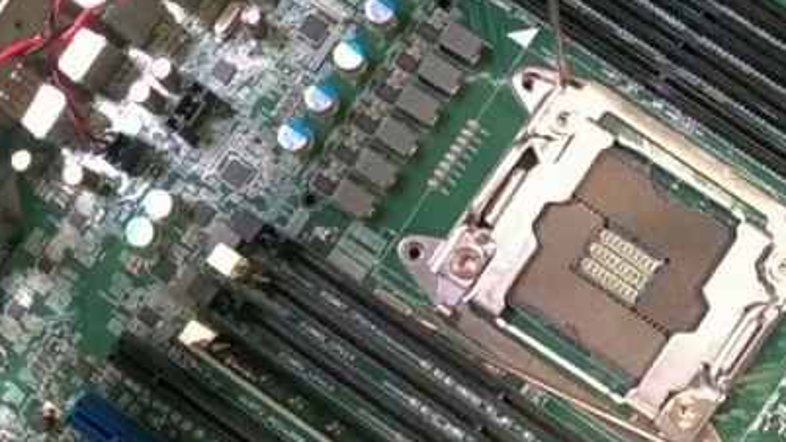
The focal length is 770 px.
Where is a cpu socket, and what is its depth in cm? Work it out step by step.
Pixel: (614, 266)
Edges: (486, 181), (754, 357)
Size in pixels = sqrt((754 - 486)^2 + (357 - 181)^2) = 321 px
Physical size: about 8.4 cm
Depth = focal length * physical size / size in pixels = 770 * 8.4 / 321 = 20.1 cm
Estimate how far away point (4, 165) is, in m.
0.22
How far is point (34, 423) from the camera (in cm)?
21.6
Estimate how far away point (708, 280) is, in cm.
20.5
